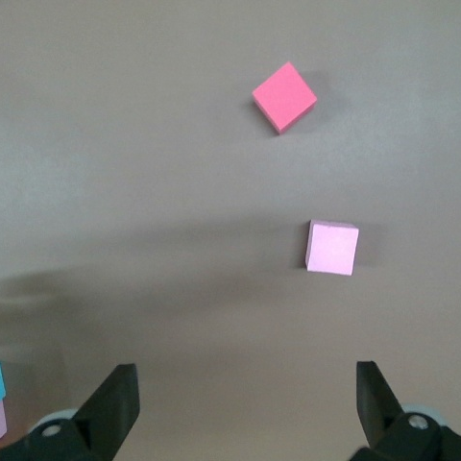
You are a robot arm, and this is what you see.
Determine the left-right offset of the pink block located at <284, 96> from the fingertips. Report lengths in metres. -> Right by 0.028 m.
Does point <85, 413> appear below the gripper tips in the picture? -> Yes.
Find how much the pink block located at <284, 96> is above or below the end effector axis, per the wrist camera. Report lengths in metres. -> Up by 0.192 m.
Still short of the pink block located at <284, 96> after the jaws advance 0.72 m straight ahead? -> No.
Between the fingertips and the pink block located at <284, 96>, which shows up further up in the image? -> The pink block located at <284, 96>.
